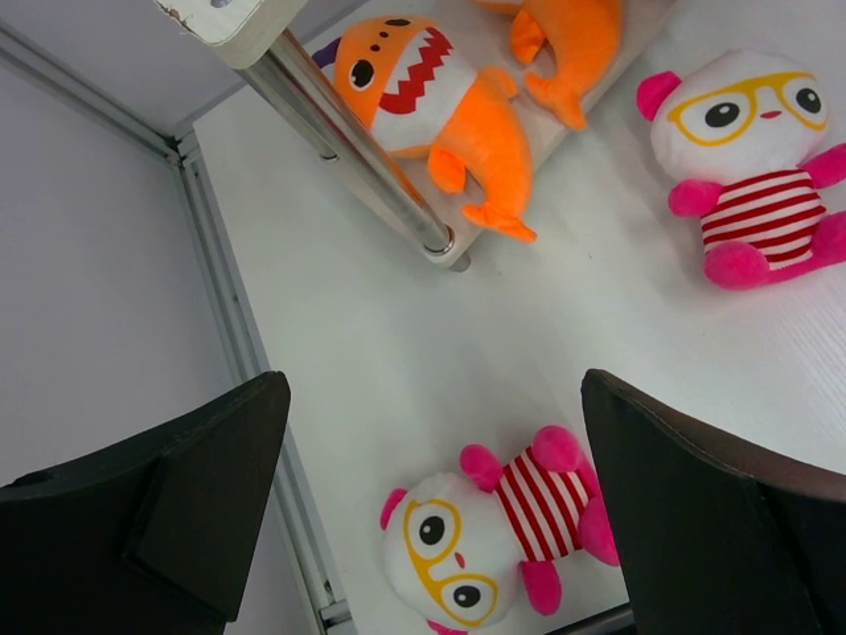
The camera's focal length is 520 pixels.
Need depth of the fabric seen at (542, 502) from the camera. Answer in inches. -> 15.3 in
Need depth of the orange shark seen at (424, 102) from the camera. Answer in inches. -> 15.7 in
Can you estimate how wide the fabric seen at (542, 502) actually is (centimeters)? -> 6.2 cm
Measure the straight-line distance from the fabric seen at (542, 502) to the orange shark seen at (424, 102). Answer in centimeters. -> 31.8 cm
